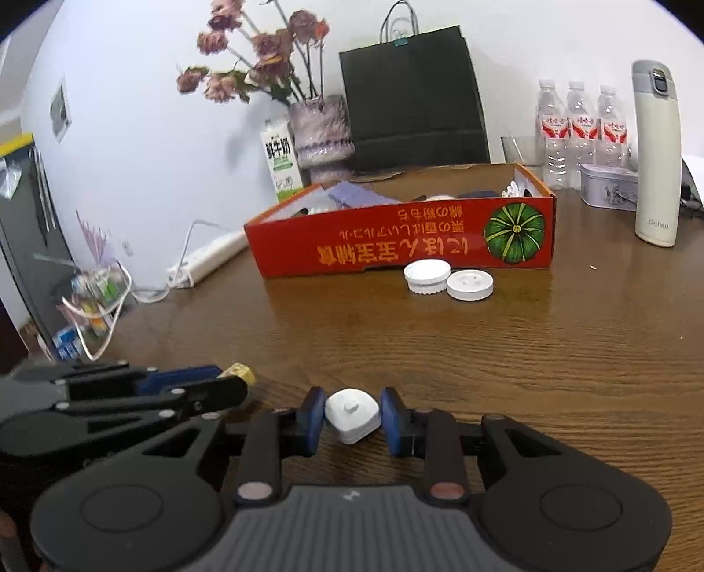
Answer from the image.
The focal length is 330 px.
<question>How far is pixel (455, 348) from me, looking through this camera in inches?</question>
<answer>Roughly 8.2 inches.</answer>
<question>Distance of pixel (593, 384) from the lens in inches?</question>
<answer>Estimated at 5.9 inches.</answer>
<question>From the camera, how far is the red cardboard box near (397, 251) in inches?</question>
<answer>Its depth is about 12.2 inches.</answer>
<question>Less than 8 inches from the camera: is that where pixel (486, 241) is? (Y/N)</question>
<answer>N.</answer>
